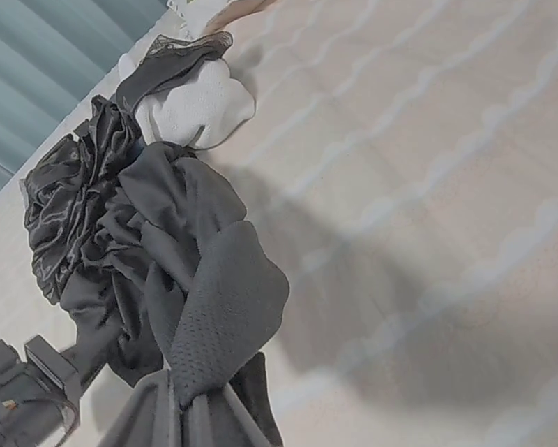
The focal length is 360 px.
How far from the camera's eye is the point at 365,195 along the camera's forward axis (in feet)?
0.919

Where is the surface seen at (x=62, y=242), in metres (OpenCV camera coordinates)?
(-0.276, 0.029, 0.410)

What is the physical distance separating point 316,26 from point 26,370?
19.73 inches

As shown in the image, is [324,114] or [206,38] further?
[206,38]

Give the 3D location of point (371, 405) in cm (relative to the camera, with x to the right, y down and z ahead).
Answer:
(5.6, 10.2, 20.0)

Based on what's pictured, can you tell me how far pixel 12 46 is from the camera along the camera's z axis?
117.6cm

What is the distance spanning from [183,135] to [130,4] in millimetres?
1282

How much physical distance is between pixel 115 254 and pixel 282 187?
0.608ft

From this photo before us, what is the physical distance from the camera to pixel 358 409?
0.203 meters

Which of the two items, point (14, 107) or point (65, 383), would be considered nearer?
point (65, 383)

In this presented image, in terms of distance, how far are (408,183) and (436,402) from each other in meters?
0.144

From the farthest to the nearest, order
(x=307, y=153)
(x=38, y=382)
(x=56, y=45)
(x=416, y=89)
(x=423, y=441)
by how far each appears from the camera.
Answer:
1. (x=56, y=45)
2. (x=307, y=153)
3. (x=416, y=89)
4. (x=38, y=382)
5. (x=423, y=441)

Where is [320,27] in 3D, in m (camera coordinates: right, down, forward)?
(0.065, -0.251, 0.442)

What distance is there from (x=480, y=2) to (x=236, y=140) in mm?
299

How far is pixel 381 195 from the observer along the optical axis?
0.273 m

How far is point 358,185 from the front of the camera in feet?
0.946

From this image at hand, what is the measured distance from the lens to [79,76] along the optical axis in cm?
139.3

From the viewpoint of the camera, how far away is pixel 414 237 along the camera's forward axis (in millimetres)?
240

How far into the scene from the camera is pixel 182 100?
16.02 inches

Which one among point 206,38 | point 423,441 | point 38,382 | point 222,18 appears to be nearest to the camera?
point 423,441

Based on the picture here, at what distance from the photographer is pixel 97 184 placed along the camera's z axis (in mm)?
428

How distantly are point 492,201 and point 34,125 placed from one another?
6.146 feet

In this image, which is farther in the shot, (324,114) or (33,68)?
(33,68)
